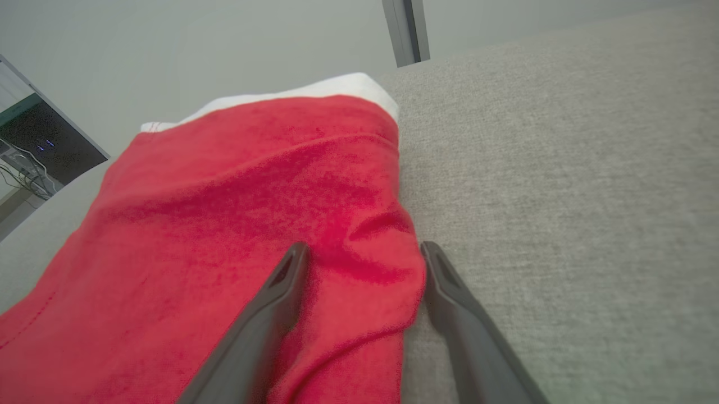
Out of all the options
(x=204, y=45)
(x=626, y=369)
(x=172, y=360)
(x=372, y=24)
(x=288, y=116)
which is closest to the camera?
(x=626, y=369)

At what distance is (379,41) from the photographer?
524 millimetres

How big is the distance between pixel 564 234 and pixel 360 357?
0.251 feet

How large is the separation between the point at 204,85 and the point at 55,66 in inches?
16.66

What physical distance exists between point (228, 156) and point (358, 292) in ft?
0.243

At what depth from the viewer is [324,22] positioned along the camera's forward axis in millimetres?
514

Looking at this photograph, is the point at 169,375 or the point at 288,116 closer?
the point at 169,375

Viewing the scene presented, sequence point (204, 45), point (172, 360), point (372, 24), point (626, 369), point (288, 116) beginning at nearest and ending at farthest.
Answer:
1. point (626, 369)
2. point (172, 360)
3. point (288, 116)
4. point (372, 24)
5. point (204, 45)

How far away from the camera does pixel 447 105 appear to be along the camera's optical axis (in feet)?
0.545

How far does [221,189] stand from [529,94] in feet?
0.530

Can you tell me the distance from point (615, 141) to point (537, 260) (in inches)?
2.68

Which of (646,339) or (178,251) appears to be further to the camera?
(178,251)

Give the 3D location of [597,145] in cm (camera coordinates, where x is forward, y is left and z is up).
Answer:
(11.0, -9.7, 3.2)

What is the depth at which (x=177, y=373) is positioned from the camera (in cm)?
8.3

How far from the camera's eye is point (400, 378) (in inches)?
2.86

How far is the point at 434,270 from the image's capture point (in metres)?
0.087

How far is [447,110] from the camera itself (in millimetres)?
162

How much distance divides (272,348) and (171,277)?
5.4cm

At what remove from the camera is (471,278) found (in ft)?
0.298

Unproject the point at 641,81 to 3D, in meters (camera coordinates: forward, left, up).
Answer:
(0.128, -0.138, 0.070)

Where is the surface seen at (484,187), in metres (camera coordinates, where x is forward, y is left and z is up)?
(0.114, -0.052, 0.016)

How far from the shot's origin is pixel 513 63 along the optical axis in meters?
0.179
